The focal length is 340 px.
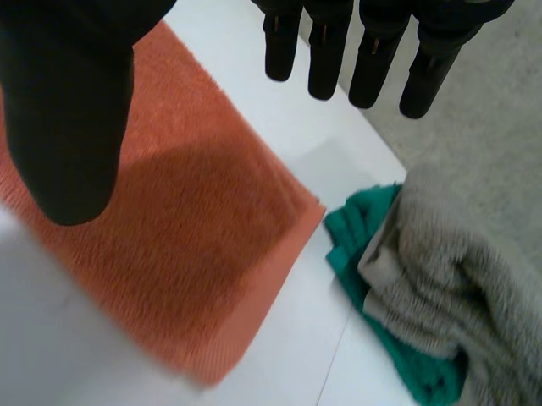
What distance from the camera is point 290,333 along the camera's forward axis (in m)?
0.21

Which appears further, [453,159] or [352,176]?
[453,159]

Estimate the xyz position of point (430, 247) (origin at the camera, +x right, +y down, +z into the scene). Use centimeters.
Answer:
(9.9, 2.9, 20.2)

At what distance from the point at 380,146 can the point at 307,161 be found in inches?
11.67

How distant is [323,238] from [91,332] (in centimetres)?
20.1

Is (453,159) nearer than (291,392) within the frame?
No

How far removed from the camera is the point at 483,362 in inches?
7.94

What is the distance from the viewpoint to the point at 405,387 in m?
0.26

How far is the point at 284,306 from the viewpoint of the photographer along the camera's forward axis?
8.73 inches

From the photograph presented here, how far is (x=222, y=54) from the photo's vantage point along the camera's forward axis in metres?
0.35

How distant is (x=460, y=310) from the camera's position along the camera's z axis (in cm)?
20.2

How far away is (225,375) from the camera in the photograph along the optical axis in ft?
0.55

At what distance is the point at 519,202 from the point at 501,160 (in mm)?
84

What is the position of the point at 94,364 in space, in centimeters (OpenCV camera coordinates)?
(-7.0, 6.6, 13.3)

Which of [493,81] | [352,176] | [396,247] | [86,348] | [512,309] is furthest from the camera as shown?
[493,81]

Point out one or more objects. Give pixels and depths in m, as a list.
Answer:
- grey towel (466, 271): 0.192 m
- green cloth (356, 244): 0.279 m

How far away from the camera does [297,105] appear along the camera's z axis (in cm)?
42.3
